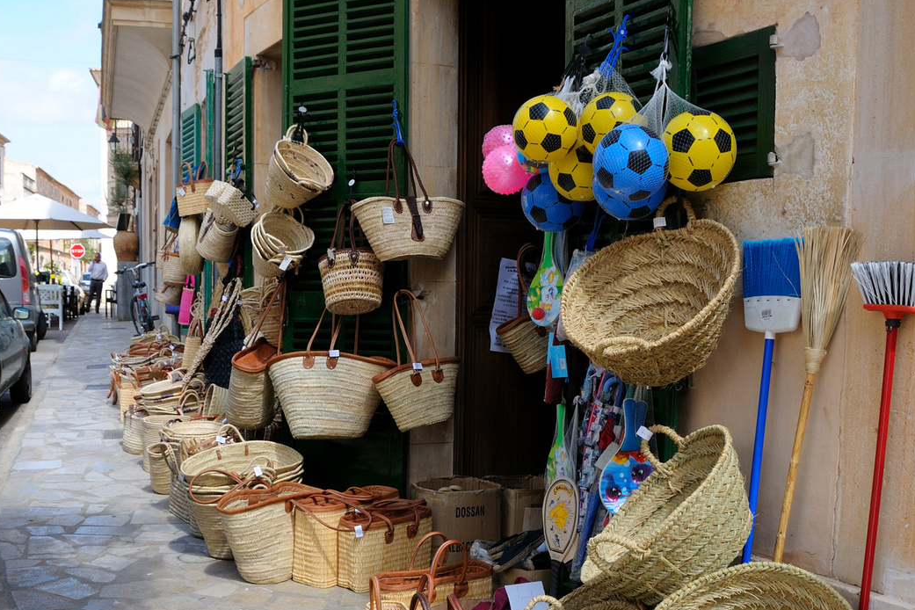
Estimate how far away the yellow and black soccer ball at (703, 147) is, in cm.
332.0
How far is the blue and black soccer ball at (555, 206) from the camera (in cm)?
417.6
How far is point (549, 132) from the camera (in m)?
3.762
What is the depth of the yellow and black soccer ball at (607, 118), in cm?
357.6
